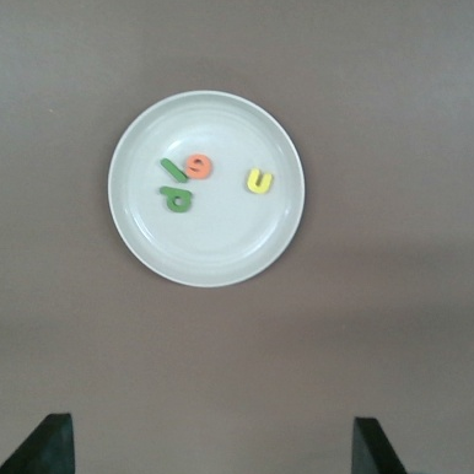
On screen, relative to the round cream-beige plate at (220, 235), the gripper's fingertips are lower.
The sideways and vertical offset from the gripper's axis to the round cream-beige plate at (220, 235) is 16 millimetres left and 40 millimetres up.
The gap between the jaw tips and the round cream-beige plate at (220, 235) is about 360 millimetres.
